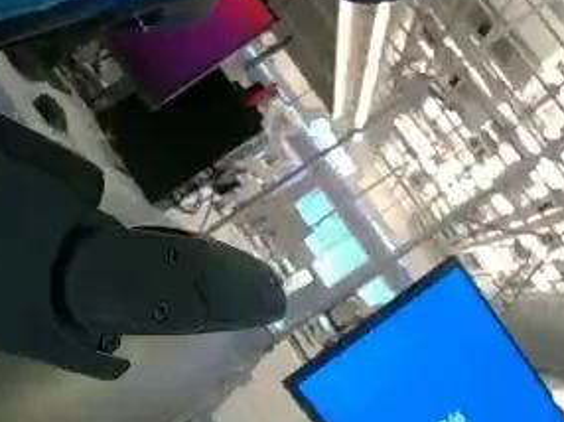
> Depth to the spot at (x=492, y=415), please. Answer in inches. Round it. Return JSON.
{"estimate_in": 45}
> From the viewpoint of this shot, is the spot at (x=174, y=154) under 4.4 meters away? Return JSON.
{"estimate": true}
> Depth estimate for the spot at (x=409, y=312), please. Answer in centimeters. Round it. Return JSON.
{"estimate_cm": 112}
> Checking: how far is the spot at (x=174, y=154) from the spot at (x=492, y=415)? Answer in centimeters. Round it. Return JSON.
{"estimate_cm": 107}
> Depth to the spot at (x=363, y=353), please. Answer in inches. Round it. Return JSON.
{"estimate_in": 44}
